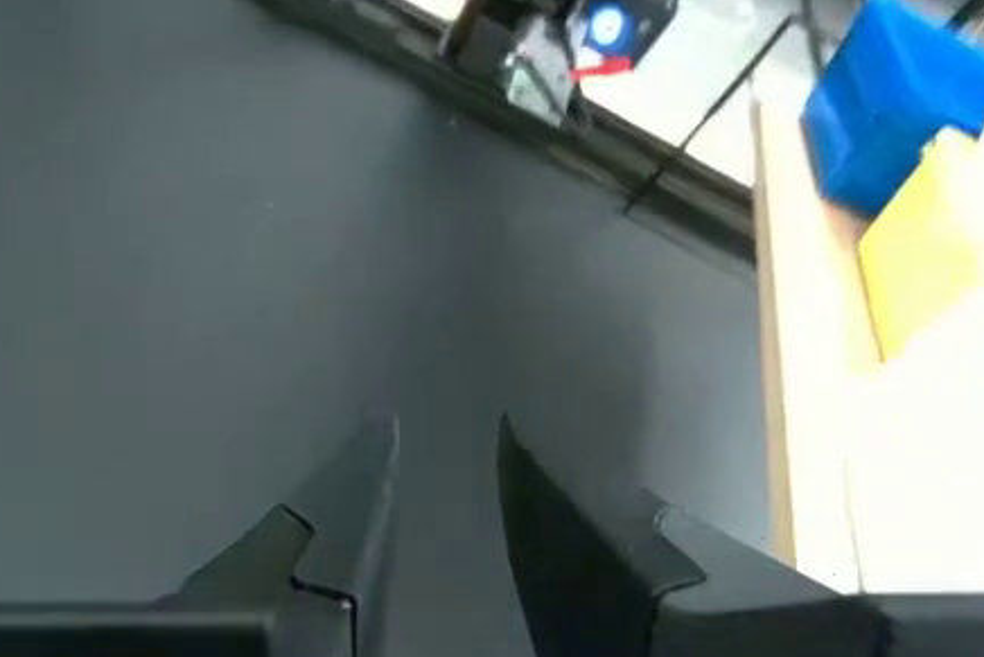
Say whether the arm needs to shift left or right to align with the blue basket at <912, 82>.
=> Right.
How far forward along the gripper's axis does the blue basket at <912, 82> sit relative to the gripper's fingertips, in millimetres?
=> Around 269 millimetres forward.
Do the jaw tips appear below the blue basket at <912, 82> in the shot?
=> Yes.
